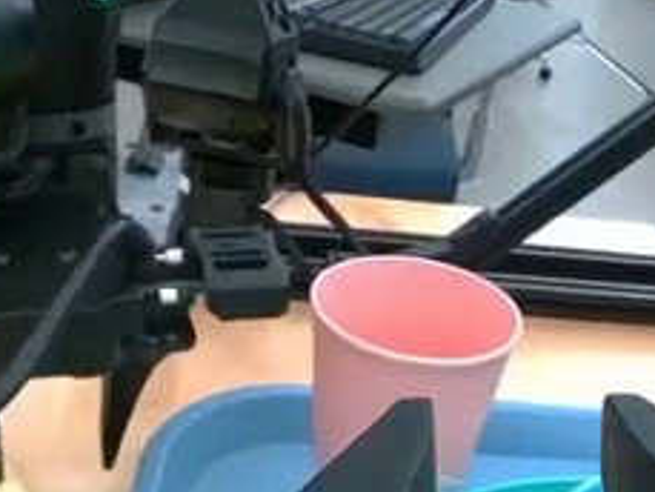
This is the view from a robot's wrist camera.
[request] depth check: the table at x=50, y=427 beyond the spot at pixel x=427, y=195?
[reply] no
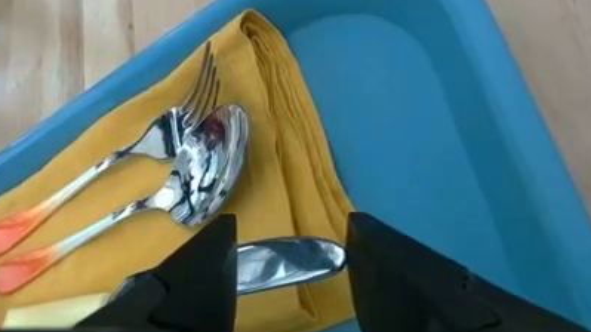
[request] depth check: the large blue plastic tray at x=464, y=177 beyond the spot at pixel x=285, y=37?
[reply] no
